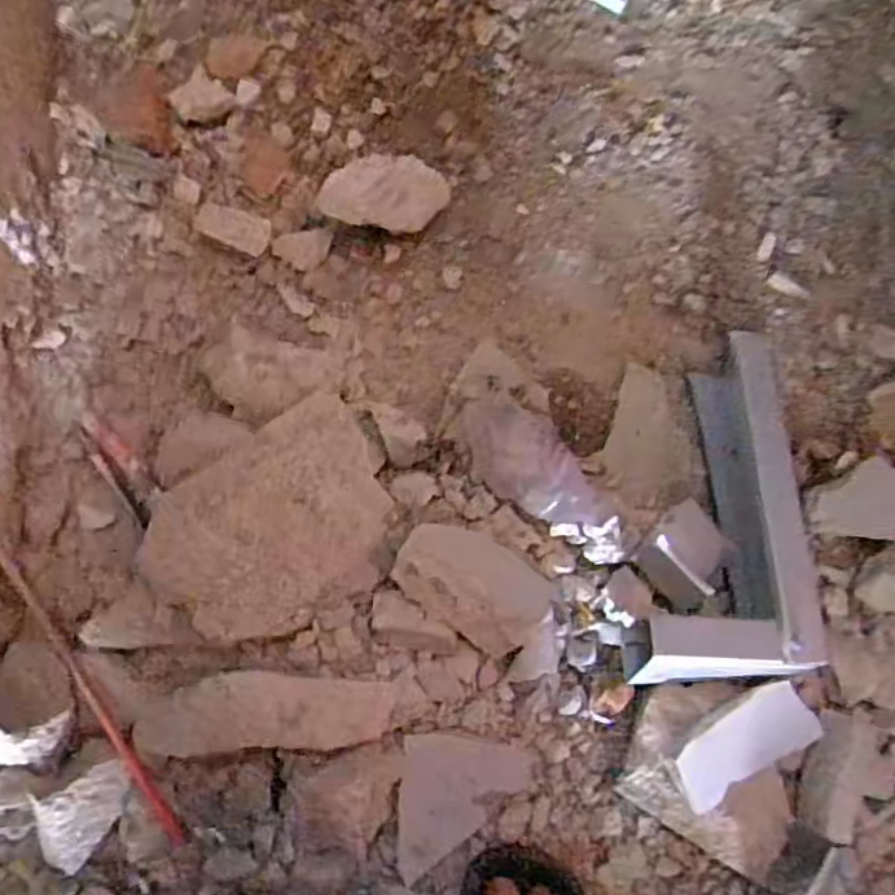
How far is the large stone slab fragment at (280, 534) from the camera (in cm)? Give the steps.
Endpoints: (149, 587), (370, 443)
True size ≈ 20.9 cm
Size in the image = √((370 - 149)² + (587 - 443)²) = 264 px
Focal length ≈ 760 px
Depth = focal length × true size / size in the image = 760 × 20.9 / 264 = 60.2 cm
